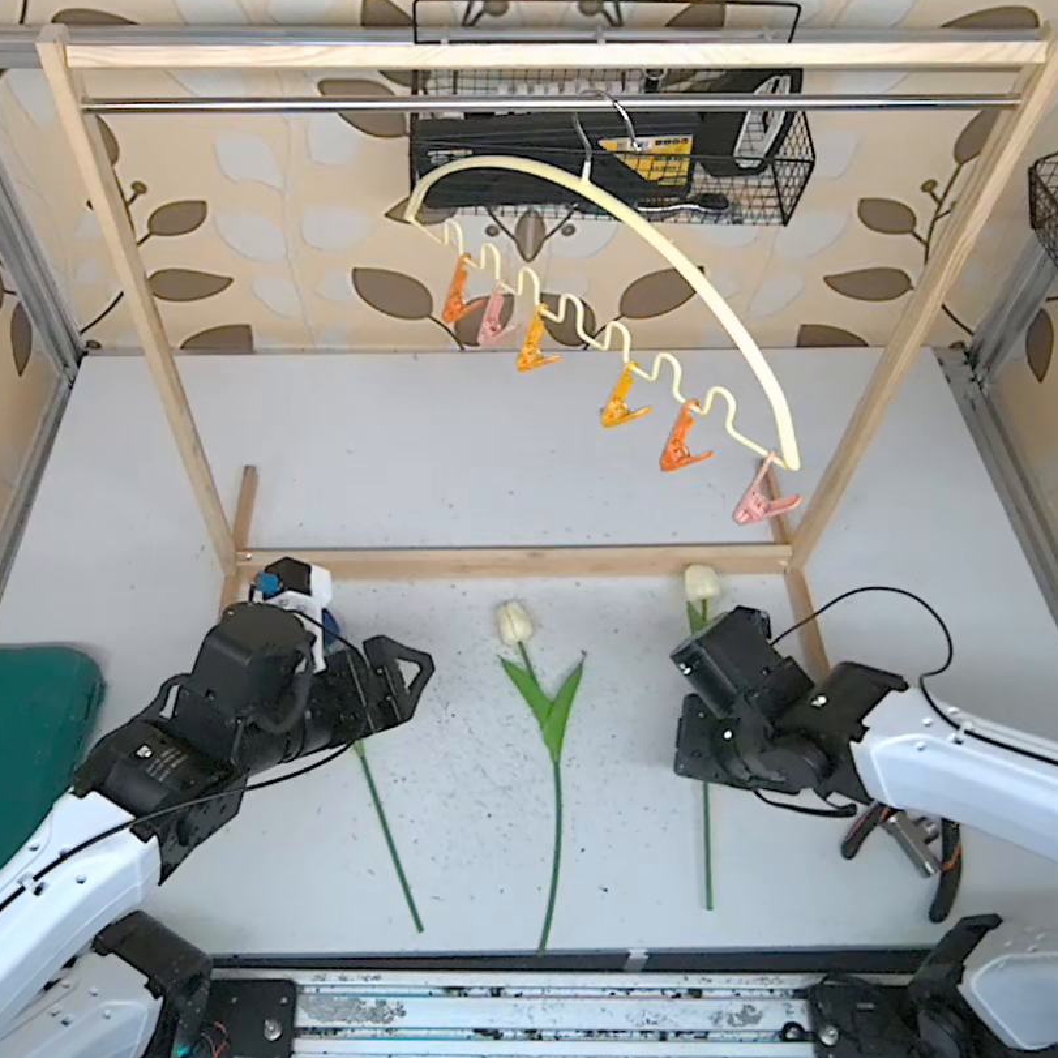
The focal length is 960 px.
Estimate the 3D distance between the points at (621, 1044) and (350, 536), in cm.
54.4
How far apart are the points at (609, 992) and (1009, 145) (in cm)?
69.8
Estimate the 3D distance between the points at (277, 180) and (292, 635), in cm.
62.0
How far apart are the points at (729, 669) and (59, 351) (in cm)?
94.0
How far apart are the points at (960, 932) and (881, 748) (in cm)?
22.2
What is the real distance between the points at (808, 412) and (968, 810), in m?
0.372
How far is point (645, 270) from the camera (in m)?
1.171
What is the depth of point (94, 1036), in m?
0.588
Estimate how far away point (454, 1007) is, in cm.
77.3
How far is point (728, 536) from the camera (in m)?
1.066
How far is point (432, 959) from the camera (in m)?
0.817
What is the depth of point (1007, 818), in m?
0.525
